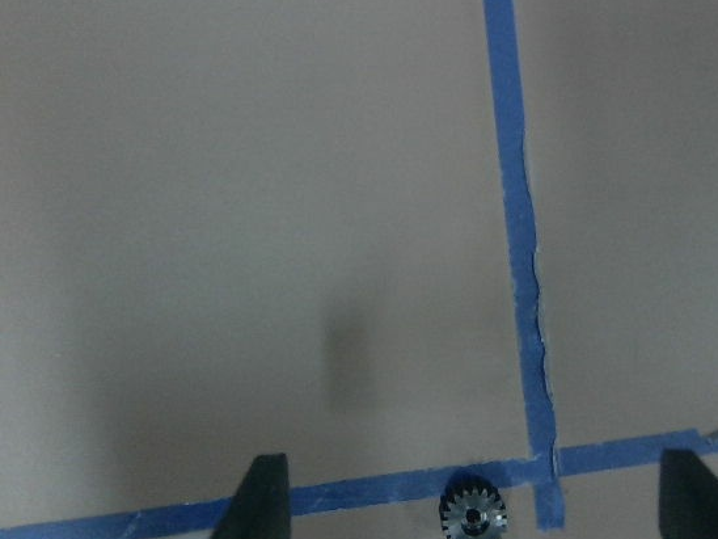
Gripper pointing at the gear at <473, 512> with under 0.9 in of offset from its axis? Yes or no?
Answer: no
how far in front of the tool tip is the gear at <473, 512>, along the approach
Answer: The gear at <473, 512> is 1.5 in ahead.
